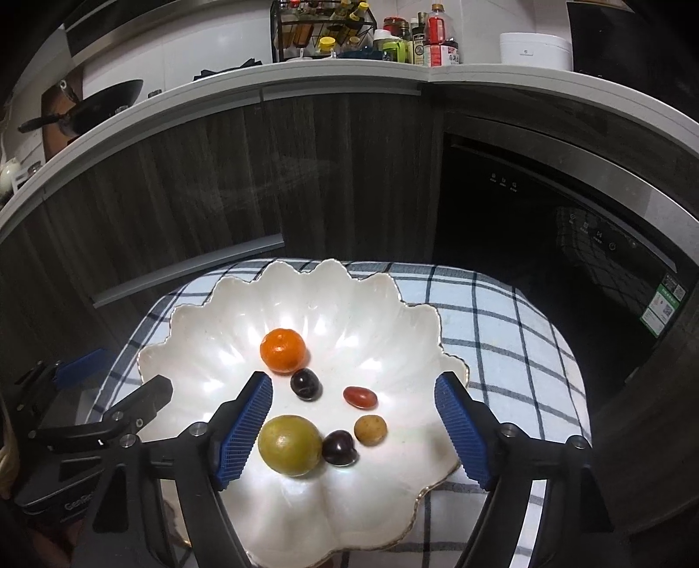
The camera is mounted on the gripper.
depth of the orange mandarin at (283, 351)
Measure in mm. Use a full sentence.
The camera's distance to the orange mandarin at (283, 351) comes out to 240 millimetres.
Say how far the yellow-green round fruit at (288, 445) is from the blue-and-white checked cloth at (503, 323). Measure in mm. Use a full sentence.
The distance separating the yellow-green round fruit at (288, 445) and the blue-and-white checked cloth at (503, 323) is roughly 266 millimetres.
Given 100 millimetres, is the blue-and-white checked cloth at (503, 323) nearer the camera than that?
no
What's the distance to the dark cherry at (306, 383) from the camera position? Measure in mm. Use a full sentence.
The depth at the dark cherry at (306, 383) is 224 millimetres.
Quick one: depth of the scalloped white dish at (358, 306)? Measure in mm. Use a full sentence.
As far as I can tell, the scalloped white dish at (358, 306) is 272 millimetres from the camera.
